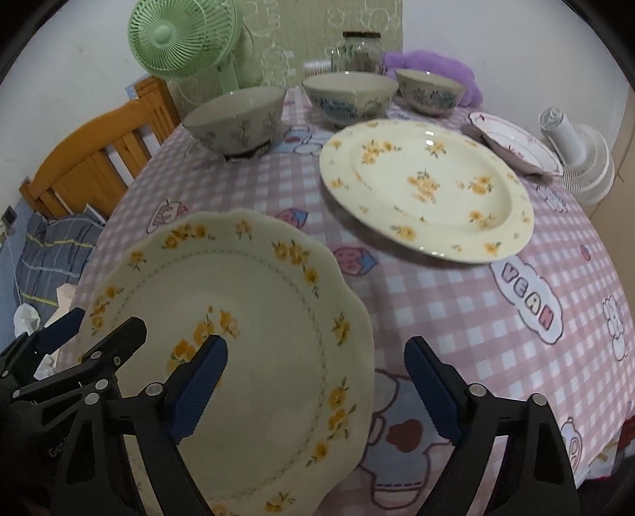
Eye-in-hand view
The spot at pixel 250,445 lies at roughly 10.1 centimetres from the camera.
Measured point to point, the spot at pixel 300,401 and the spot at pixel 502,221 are 19.7 centimetres apart.
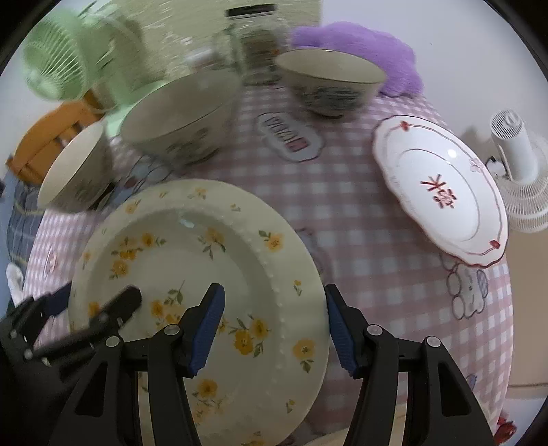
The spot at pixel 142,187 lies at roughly 19.8 centimetres from the camera.
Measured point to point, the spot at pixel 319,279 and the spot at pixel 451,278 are 13.4 centimetres apart.
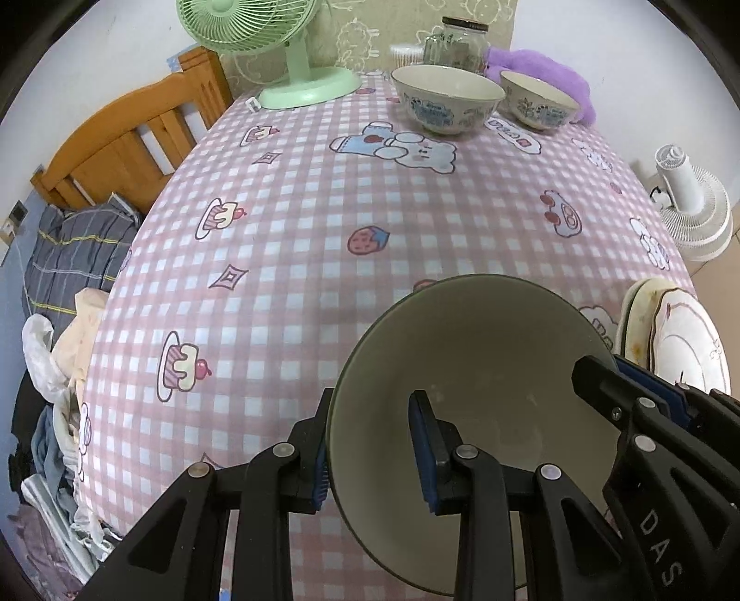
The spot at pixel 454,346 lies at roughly 12.7 centimetres from the camera.
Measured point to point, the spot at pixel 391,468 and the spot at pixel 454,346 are 6.1 centimetres apart.
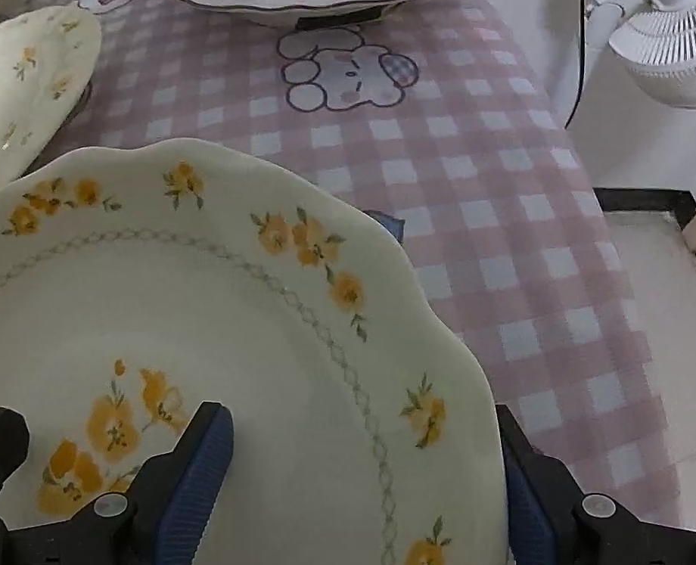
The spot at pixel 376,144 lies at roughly 18.0 centimetres from the camera.
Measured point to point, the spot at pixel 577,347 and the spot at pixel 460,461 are 7.2 centimetres apart.
